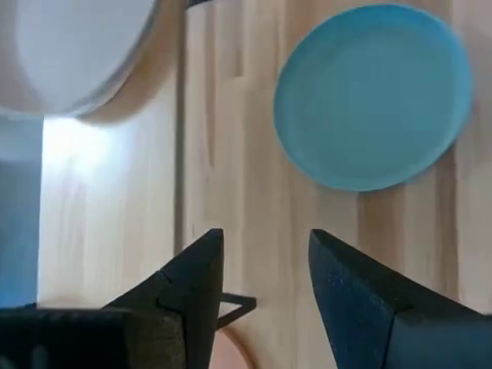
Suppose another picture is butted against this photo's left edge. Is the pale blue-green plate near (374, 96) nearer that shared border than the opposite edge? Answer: No
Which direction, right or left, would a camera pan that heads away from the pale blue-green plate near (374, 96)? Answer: Left
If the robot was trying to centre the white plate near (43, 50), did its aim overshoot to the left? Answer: No
